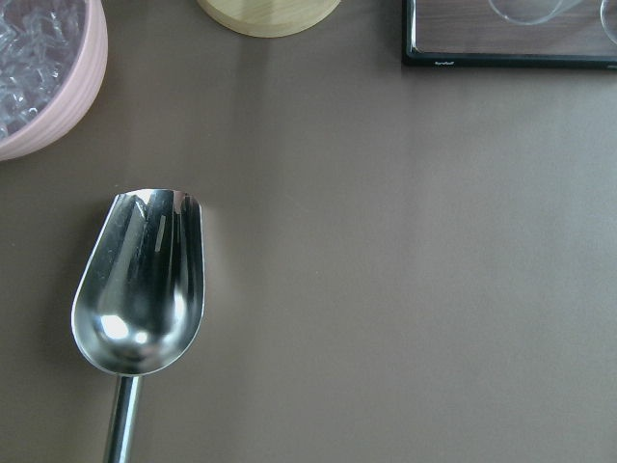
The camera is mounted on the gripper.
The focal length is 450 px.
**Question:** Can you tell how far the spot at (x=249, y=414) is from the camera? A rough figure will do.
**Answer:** 371 mm

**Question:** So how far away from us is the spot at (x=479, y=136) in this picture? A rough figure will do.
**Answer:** 387 mm

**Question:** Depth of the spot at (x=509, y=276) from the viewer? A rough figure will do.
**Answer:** 379 mm

